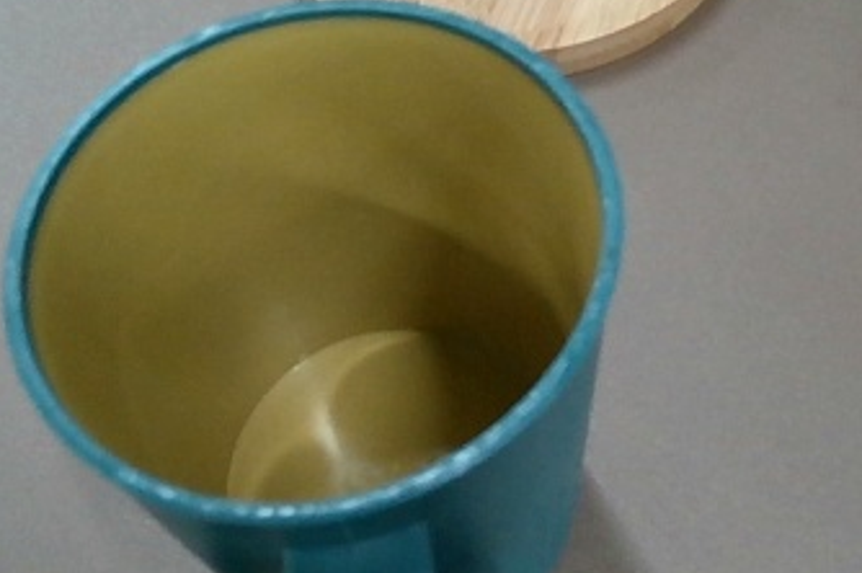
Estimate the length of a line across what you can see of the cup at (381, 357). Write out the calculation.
True size ≈ 7.0 cm
Opposite edges: (164, 522), (616, 179)
Size in the image = √((616 - 164)² + (522 - 179)²) = 567 px
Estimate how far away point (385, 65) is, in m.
0.157
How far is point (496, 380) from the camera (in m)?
0.221
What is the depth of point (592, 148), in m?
0.133
